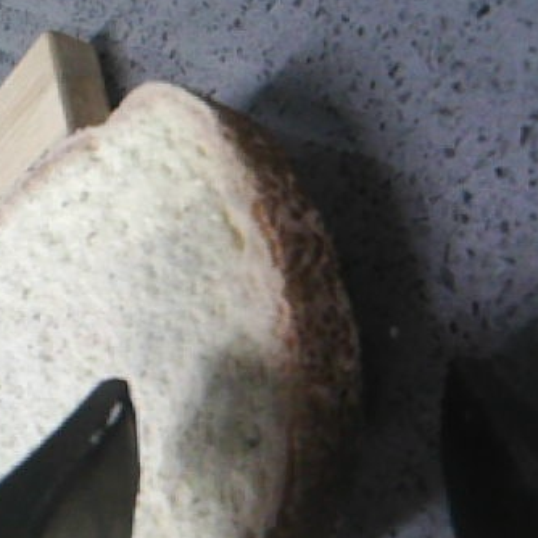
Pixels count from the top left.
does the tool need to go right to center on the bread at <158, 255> No
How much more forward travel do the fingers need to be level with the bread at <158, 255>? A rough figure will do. Approximately 4 centimeters
